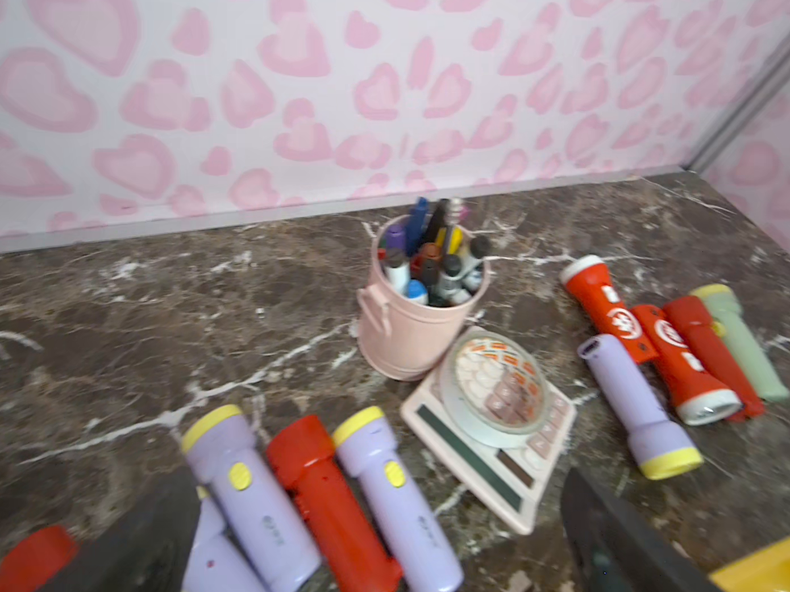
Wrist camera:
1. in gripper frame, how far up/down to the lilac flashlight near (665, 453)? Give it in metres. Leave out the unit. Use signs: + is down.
0.183
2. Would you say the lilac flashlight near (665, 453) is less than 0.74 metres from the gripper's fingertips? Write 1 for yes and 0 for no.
1
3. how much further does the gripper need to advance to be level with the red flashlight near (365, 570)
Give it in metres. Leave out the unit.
0.076
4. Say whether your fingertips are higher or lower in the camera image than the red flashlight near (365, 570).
higher
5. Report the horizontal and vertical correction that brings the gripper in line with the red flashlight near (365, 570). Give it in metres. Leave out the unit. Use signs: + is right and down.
-0.009, 0.188
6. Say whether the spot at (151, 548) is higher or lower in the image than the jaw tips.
lower
